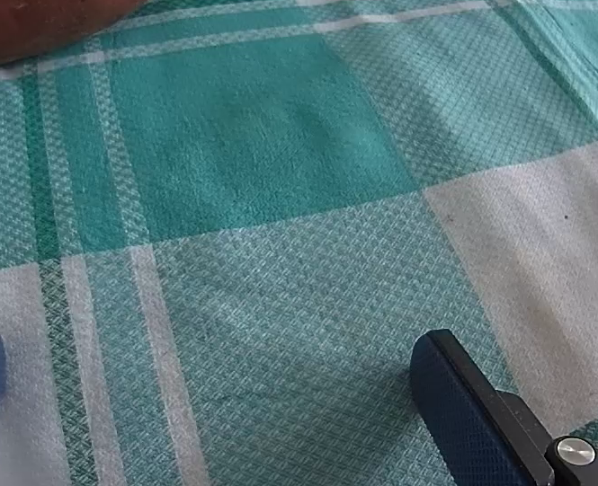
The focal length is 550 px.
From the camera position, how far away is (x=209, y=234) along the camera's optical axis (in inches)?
5.16

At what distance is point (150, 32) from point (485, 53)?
0.117m

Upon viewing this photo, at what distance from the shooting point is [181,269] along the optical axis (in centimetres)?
12.5

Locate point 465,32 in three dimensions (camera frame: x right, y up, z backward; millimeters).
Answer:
(63, 74, -188)

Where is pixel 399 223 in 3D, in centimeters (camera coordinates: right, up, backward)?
(2.6, 0.5, -14.1)

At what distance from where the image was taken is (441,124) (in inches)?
6.33

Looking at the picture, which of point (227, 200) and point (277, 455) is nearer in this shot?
point (277, 455)

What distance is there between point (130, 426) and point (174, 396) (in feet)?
0.036

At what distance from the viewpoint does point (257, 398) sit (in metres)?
0.113

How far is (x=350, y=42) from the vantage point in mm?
177

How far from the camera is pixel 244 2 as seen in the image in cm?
18.3

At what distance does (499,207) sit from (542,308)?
31 millimetres

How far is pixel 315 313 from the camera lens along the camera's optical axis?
4.91 inches

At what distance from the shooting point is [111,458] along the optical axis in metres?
0.101

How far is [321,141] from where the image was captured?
15.1cm

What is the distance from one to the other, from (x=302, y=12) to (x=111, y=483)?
0.160 meters

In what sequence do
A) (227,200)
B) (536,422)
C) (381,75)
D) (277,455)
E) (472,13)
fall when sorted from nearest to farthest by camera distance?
(536,422)
(277,455)
(227,200)
(381,75)
(472,13)

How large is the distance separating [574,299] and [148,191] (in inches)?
4.52

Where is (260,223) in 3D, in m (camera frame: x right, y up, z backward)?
(-0.009, 0.005, -0.135)

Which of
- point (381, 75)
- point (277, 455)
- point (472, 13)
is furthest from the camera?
point (472, 13)

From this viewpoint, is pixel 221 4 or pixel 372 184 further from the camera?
pixel 221 4

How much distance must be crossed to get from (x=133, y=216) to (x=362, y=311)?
5.9 centimetres

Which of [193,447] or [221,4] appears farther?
[221,4]
